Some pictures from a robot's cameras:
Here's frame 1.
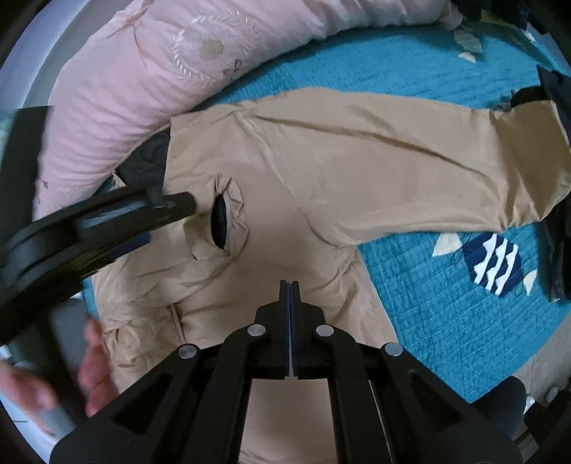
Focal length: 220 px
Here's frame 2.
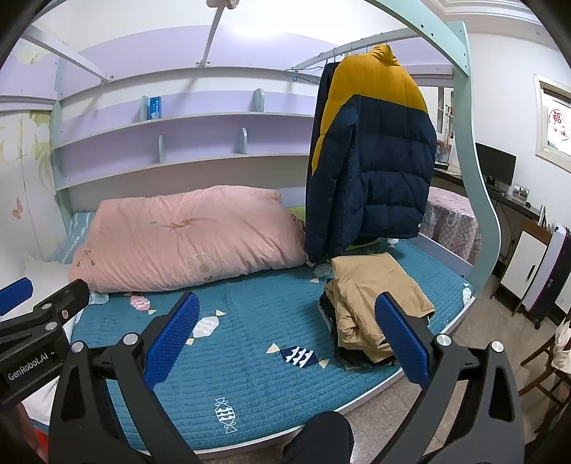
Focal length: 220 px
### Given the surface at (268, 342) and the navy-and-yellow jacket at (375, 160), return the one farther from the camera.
My answer is the navy-and-yellow jacket at (375, 160).

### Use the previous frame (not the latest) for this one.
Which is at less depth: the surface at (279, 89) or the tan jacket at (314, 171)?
The tan jacket at (314, 171) is closest.

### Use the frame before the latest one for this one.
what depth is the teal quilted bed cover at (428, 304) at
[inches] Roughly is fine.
It's about 7 inches away.

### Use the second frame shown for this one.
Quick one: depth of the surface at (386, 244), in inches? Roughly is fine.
Around 44 inches.

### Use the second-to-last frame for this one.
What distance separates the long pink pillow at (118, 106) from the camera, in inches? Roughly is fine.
8 inches, roughly.

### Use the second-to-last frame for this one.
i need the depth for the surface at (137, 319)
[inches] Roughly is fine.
I'd say 10 inches.

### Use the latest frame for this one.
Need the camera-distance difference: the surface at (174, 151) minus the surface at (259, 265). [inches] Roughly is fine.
by 10 inches

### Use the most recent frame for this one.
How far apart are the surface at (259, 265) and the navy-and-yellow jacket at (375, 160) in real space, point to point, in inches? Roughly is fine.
Somewhere around 22 inches.

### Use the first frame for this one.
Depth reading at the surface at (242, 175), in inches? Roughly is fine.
It's about 9 inches away.

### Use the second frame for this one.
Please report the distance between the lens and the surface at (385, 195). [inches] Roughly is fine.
It's 30 inches away.

